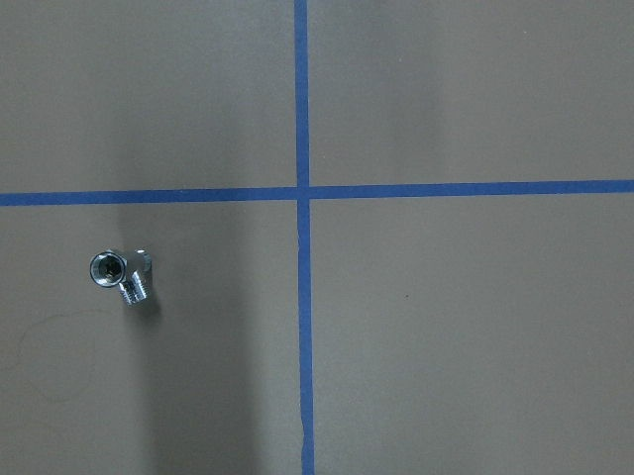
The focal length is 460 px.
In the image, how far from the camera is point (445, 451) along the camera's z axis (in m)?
0.37

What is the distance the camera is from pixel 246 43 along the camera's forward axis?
0.36 metres

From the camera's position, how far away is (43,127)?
35.8 centimetres

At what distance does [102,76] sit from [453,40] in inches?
10.90

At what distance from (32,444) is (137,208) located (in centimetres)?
21.0

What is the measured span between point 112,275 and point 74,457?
0.17m

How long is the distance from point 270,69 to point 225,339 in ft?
0.71

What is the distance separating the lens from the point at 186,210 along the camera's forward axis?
0.36 meters

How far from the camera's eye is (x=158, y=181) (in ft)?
1.18

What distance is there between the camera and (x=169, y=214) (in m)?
0.36

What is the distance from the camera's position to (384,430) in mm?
370

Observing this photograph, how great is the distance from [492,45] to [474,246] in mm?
160

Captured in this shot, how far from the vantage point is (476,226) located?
365mm

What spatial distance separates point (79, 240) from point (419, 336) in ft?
0.92

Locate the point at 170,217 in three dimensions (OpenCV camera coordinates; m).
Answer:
(-0.116, -0.015, 0.362)

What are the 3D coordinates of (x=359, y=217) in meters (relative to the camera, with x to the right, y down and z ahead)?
(0.033, -0.015, 0.364)

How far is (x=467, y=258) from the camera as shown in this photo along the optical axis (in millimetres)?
366

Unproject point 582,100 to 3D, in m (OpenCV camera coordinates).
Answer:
(0.212, -0.108, 0.363)
